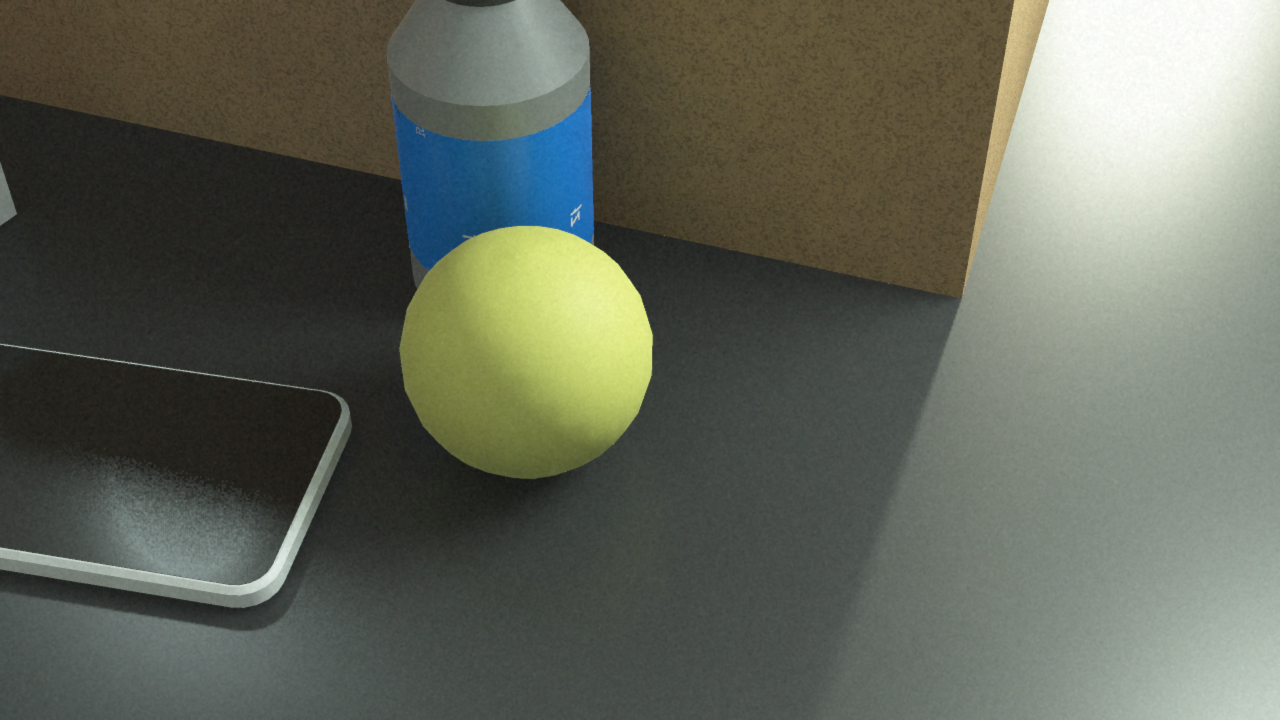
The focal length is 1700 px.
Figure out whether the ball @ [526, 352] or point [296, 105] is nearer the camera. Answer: ball @ [526, 352]
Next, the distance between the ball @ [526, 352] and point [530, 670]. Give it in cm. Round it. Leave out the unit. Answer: 8
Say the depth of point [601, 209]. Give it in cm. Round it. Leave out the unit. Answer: 54
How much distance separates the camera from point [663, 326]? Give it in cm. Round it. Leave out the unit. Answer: 51
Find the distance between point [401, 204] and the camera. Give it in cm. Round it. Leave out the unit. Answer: 55
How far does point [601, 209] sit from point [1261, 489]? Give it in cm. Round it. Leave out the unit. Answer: 21
